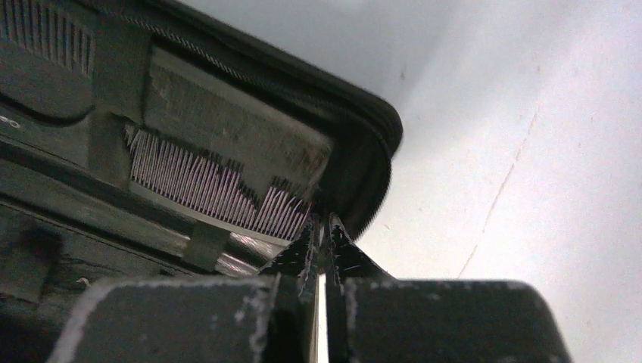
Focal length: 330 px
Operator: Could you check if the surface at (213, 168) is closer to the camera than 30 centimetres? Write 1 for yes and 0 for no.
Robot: 1
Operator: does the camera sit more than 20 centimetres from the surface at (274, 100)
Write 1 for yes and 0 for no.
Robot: 0
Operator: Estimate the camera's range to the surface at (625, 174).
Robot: The surface at (625, 174) sits about 16.0 centimetres away.
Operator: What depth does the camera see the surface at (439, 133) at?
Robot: About 15.2 centimetres from the camera.
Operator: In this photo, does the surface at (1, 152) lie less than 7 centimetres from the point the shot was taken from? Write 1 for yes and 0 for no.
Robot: 0
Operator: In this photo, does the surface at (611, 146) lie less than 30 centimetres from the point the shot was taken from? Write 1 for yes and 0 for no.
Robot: 1
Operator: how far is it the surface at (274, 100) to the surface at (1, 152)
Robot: ~12.5 centimetres
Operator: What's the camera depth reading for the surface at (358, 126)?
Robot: It's about 13.8 centimetres away.
